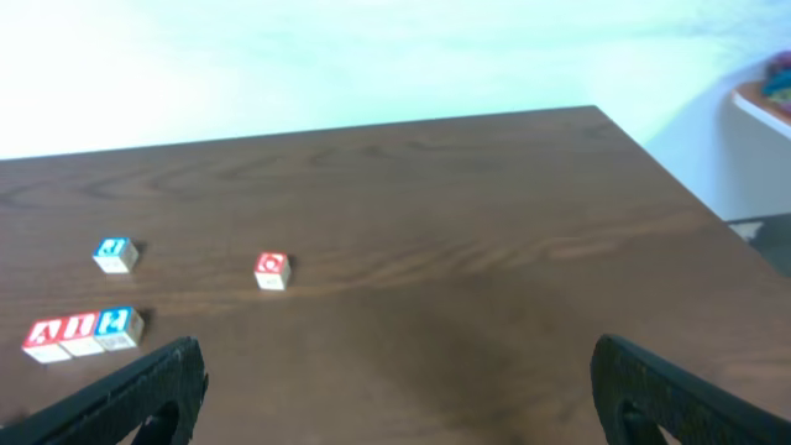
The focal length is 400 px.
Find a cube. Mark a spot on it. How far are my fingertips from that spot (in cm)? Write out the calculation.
Where the fingertips would meet: at (390, 368), depth ~ 9.5 cm
Cube: at (114, 255), depth ~ 45.8 cm
Ahead = object depth - fingertip depth = 45.8 - 9.5 = 36.3 cm
Right of the fingertips ~ -32.0 cm
Down from the fingertips ~ 0.5 cm
Straight-line distance = sqrt(ahead**2 + right**2 + down**2) = sqrt(36.3**2 + (-32.0)**2 + 0.5**2) = 48.4 cm
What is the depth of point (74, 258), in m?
0.495
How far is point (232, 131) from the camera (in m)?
0.687
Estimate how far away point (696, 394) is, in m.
0.064
